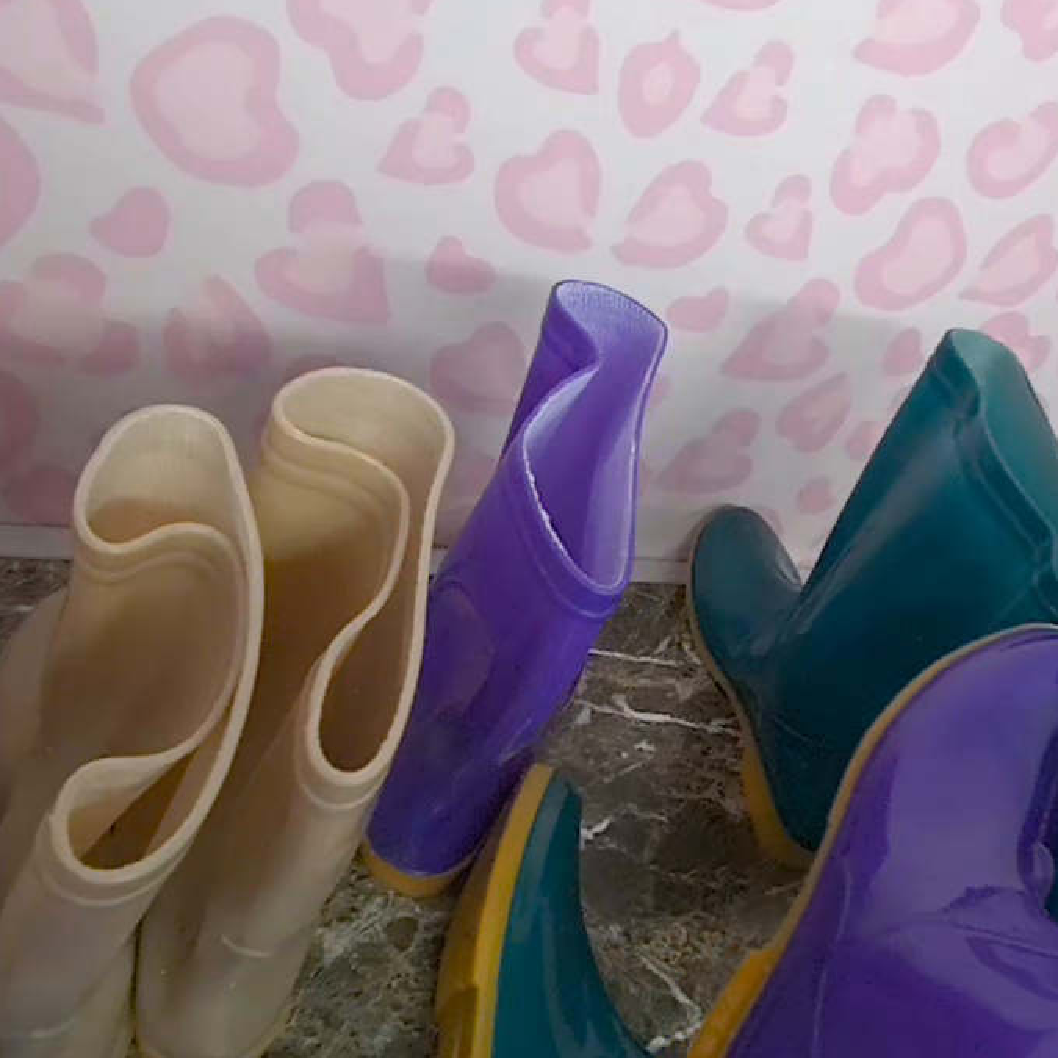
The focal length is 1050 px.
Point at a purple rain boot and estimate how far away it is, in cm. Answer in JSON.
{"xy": [536, 573], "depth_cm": 38.5}
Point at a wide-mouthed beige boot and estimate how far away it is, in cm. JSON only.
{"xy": [118, 690], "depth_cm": 33.1}
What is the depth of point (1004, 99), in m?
0.57
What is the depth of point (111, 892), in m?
0.23
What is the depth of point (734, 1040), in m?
0.35
